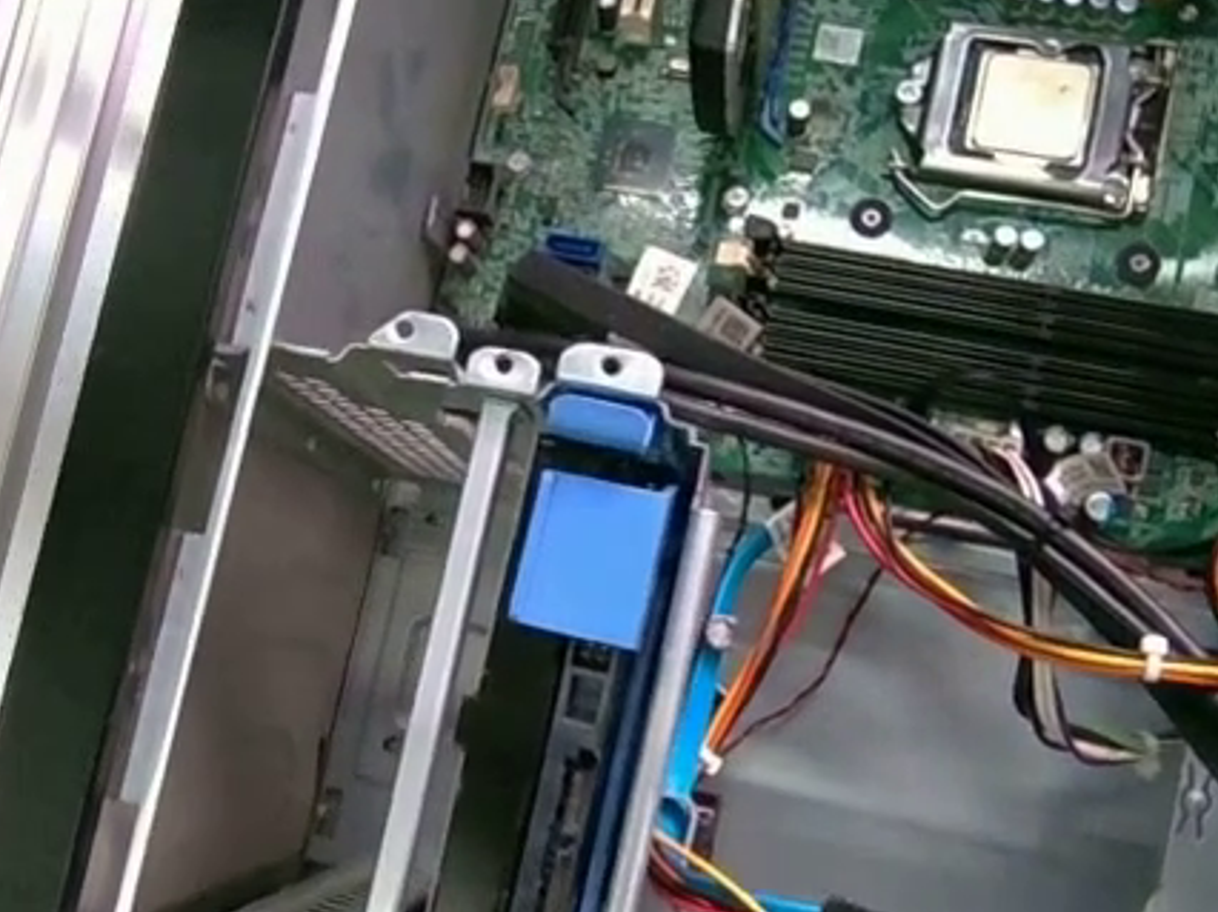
The blue plastic latch at x=596, y=538 is at a depth of 19 cm.
The blue plastic latch at x=596, y=538 measures 2 cm across.
